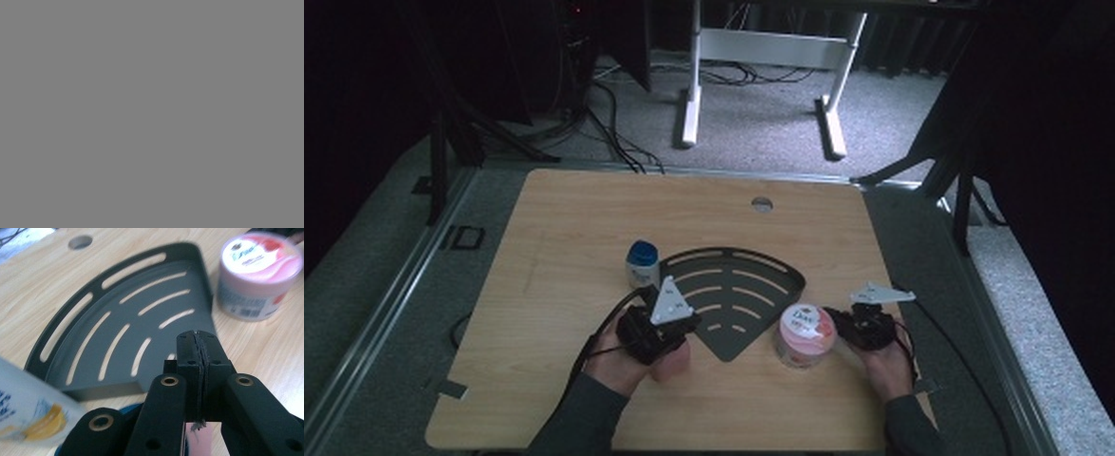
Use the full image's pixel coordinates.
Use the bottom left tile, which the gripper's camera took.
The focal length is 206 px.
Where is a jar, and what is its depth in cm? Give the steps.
Position in the image: (260, 273)
Endpoints: (221, 255), (286, 293)
Size in the image = √((286 − 221)² + (293 − 255)²) = 75 px
Physical size ≈ 8.7 cm
Depth = focal length × physical size / size in the image = 206 × 8.7 / 75 = 23.9 cm
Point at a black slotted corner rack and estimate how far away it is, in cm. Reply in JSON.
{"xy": [118, 336], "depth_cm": 28.4}
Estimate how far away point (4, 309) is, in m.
0.328
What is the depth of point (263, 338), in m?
0.268
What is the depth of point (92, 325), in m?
0.297
